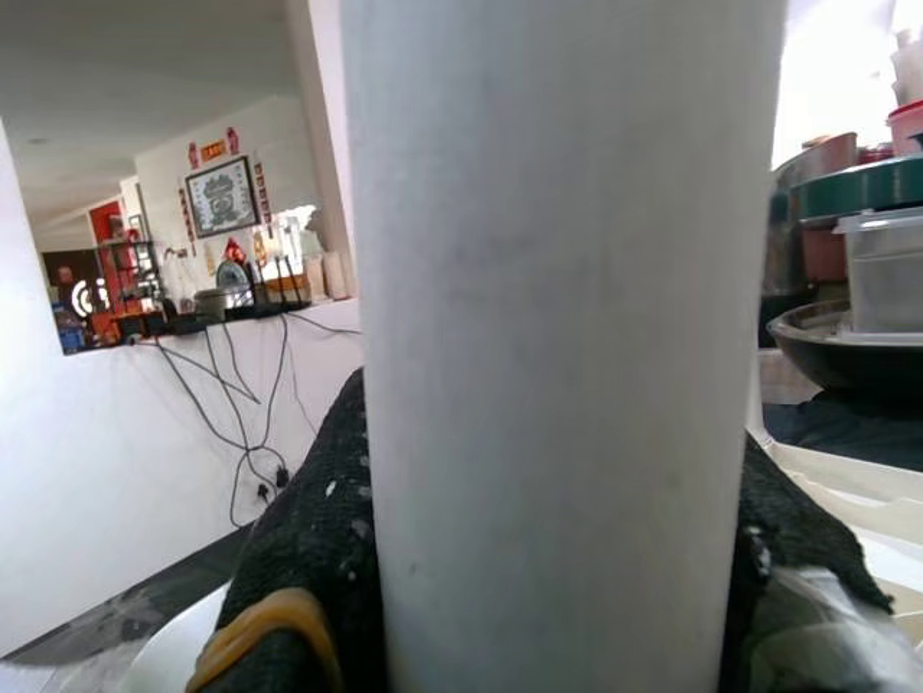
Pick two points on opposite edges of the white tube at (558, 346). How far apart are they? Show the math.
True span ≈ 4.2 cm
Endpoints: (368, 346), (752, 346)
Span in pixels = 752 - 368 = 384 px
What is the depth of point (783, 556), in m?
0.063
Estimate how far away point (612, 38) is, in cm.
5.0
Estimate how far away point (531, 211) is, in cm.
5.3
